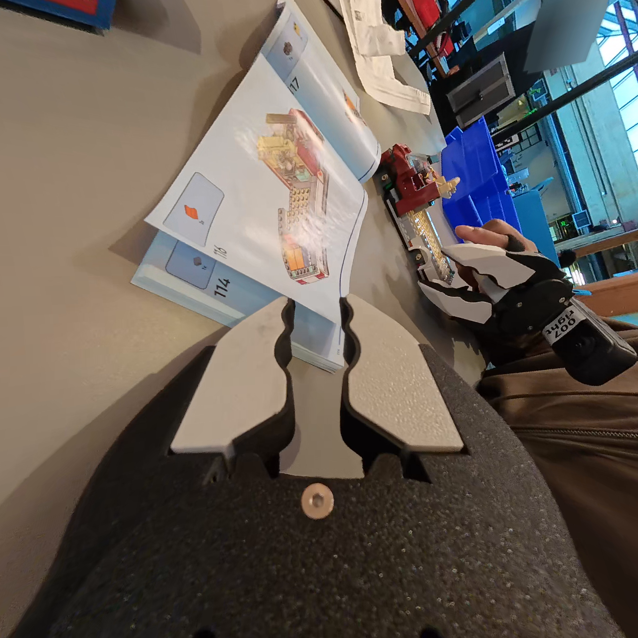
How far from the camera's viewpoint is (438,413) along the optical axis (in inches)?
2.76

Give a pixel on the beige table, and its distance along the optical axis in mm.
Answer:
(86,138), 108 mm

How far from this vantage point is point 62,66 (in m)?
0.108

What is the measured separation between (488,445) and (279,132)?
0.675ft

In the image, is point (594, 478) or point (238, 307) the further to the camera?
point (594, 478)

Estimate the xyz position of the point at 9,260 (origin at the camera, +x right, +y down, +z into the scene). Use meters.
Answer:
(-0.098, -0.019, 0.085)

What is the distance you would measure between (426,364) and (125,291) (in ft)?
0.379

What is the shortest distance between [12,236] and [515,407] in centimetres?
42.5

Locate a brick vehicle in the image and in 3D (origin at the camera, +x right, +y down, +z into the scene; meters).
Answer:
(411,186), at (0.107, -0.153, 0.310)

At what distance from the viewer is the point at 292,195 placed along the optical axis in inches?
7.13

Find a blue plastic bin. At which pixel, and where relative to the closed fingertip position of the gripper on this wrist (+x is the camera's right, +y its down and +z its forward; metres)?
(476, 165), offset (0.318, -0.298, 0.394)

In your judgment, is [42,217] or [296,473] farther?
[296,473]

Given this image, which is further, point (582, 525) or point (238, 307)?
point (582, 525)

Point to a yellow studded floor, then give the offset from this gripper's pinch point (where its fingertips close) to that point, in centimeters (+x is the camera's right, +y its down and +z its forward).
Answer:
(425, 233), offset (14.0, -10.3, 20.6)

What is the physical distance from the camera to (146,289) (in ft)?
0.365

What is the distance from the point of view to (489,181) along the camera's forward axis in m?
0.707

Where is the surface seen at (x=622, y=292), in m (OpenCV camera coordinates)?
(1.620, -0.139, 1.429)

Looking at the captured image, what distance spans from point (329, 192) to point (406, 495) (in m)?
0.208

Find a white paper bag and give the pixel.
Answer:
(381, 59)

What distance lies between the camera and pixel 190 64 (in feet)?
0.516

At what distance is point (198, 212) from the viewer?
12.9 cm

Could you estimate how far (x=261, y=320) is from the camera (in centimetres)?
10.7
